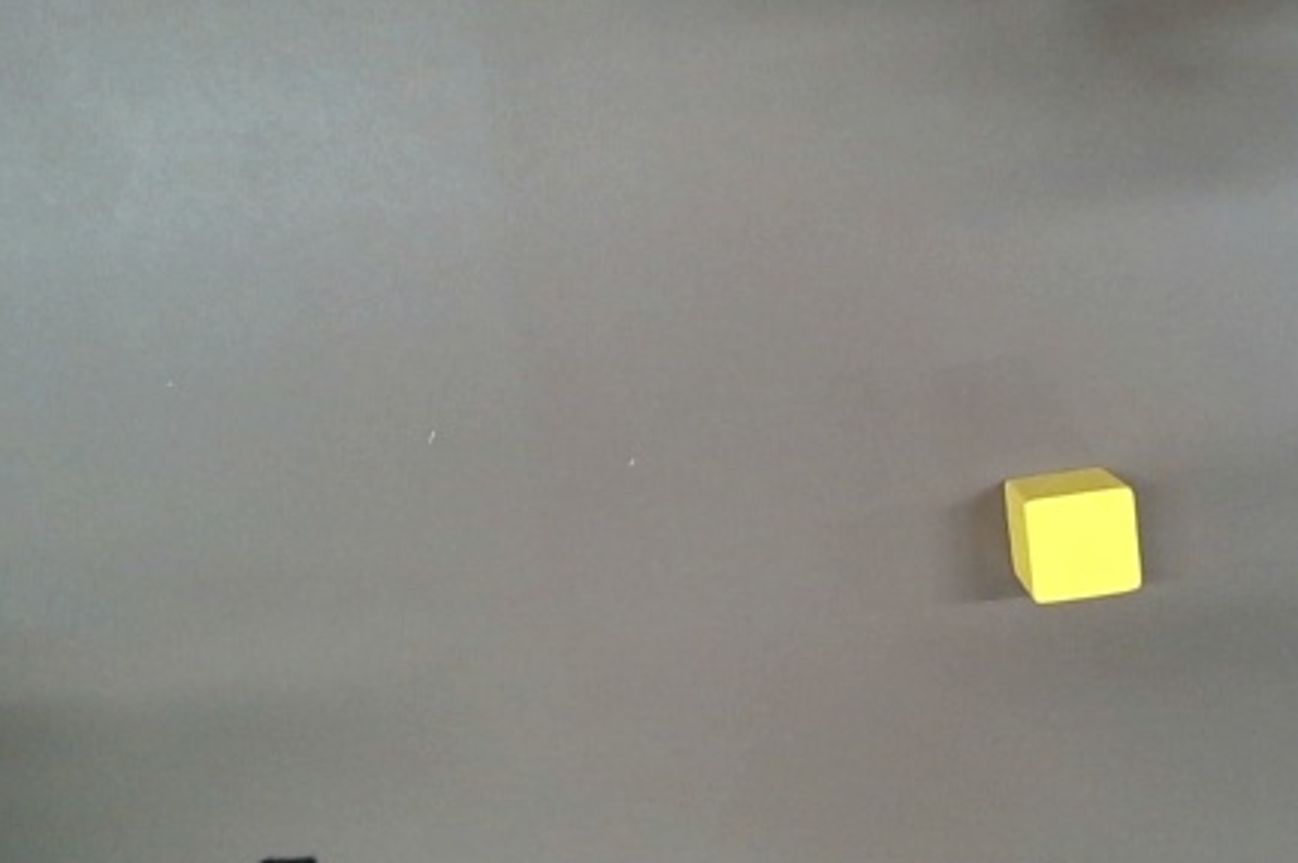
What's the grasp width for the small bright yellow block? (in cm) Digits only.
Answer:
5.5
